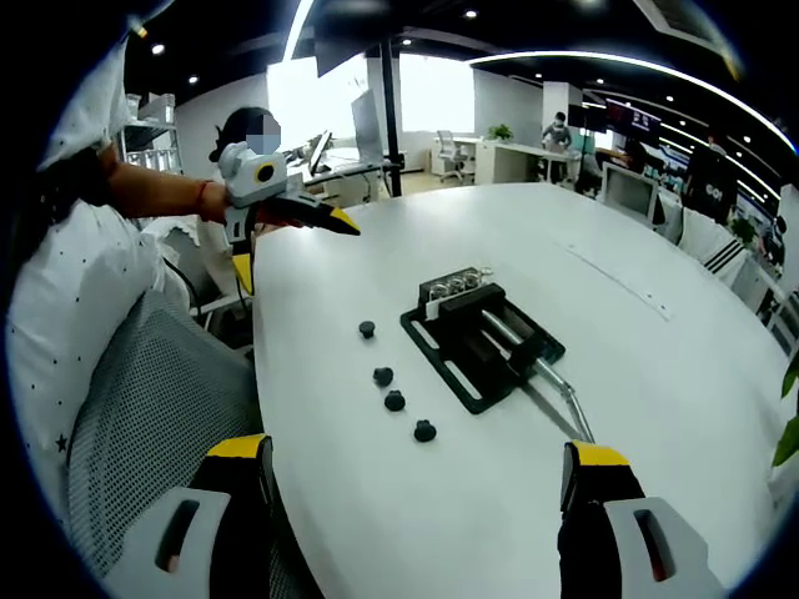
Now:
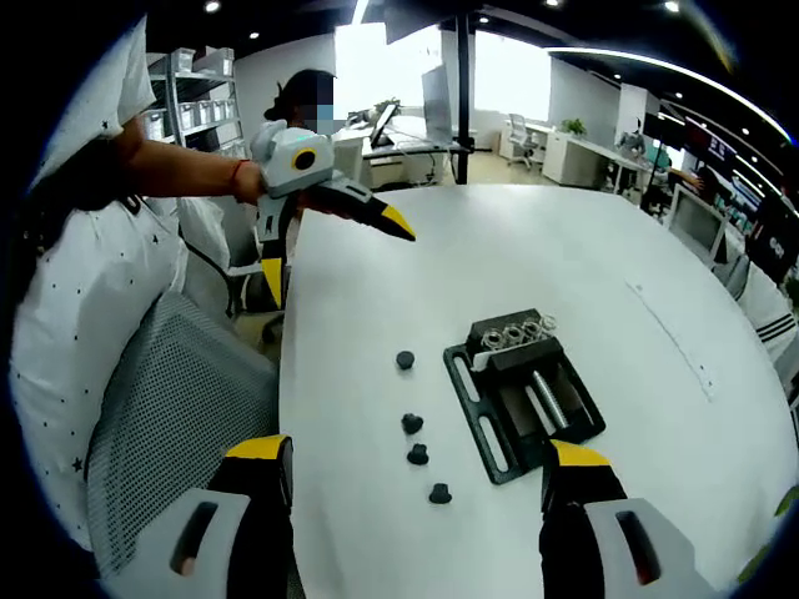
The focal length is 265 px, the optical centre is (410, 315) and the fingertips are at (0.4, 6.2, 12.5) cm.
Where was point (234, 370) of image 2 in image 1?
[212, 361]
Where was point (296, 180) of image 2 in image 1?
[258, 191]
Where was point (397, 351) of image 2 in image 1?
[358, 322]
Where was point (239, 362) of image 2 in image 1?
[216, 354]
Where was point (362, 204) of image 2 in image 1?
[313, 209]
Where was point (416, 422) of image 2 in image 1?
[386, 373]
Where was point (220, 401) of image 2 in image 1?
[201, 387]
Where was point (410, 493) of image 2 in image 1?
[394, 437]
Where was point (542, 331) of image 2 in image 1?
[482, 280]
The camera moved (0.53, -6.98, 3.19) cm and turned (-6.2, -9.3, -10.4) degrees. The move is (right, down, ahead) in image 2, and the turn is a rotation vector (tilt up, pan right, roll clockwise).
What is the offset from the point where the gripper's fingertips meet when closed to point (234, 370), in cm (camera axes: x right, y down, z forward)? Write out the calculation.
Same point in image 1: (212, 361)
Lens distortion: too large to triangulate
Estimated depth ≈ 22.6 cm
Right of the camera ≈ -18.3 cm
Down from the camera ≈ 5.6 cm
Offset = (right, down, depth) − fingertips = (-18.3, 5.6, 22.6) − (0.4, 6.2, 12.5) = (-18.7, -0.6, 10.1) cm
Between the fingers? no
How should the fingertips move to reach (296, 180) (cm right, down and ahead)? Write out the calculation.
Same point in image 1: (258, 191)
Lens distortion: too large to triangulate
Estimated depth ≈ 22.5 cm
Right of the camera ≈ -11.6 cm
Down from the camera ≈ -13.8 cm
Offset = (right, down, depth) − fingertips = (-11.6, -13.8, 22.5) − (0.4, 6.2, 12.5) = (-12.0, -20.0, 10.0) cm
Between the fingers? no
